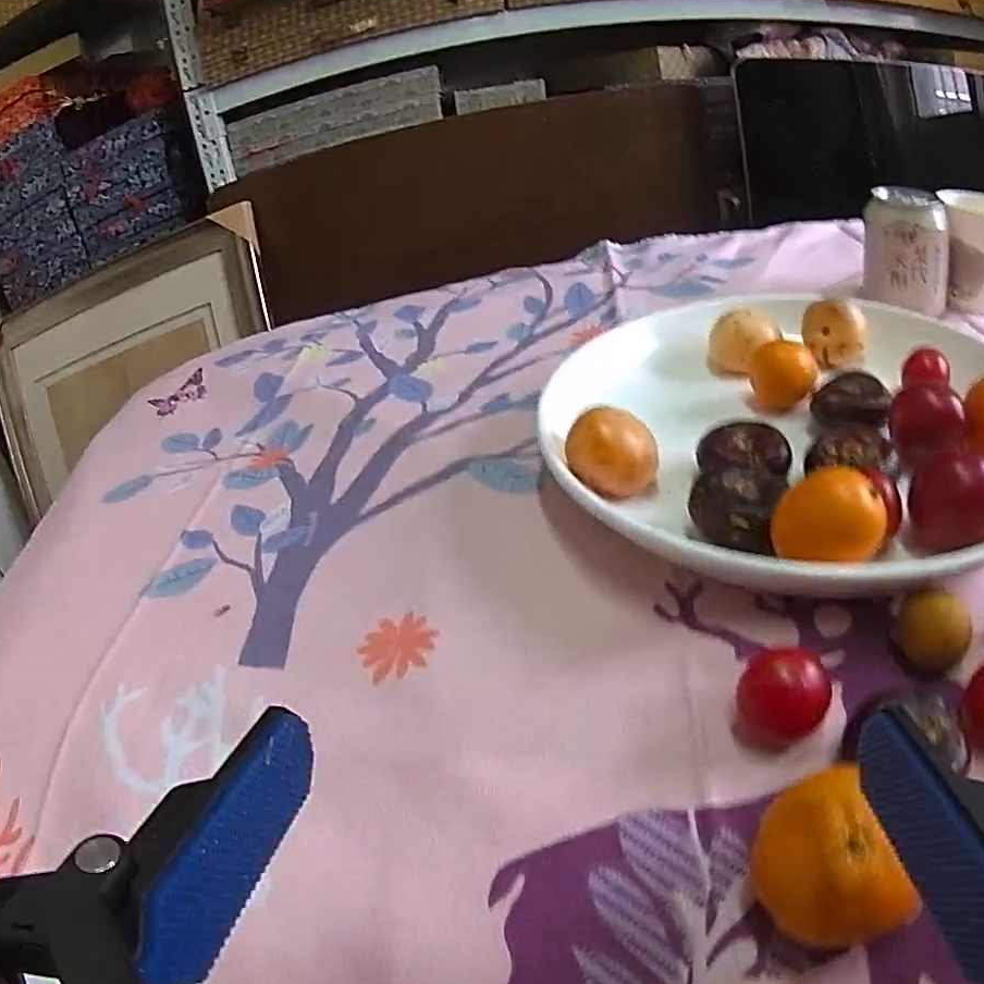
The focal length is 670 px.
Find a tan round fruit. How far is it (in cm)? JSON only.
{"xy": [609, 446], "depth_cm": 27.1}
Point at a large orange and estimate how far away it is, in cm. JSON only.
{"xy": [826, 874], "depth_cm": 13.1}
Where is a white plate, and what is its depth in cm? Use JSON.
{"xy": [651, 368], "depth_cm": 37.2}
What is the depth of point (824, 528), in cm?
20.7
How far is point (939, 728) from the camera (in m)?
0.167
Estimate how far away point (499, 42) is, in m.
1.020
